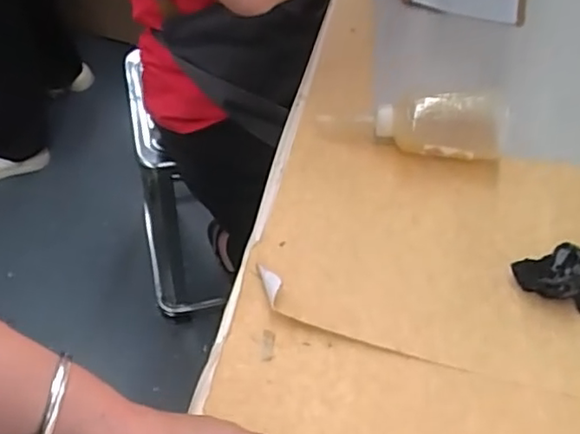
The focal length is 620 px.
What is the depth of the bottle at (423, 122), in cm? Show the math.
Opposite edges: (316, 120), (506, 120)
Physical size ≈ 17.6 cm
Apparent size = 506 - 316 = 190 px
Distance = focal length · physical size / apparent size = 620 · 17.6 / 190 = 57.4 cm
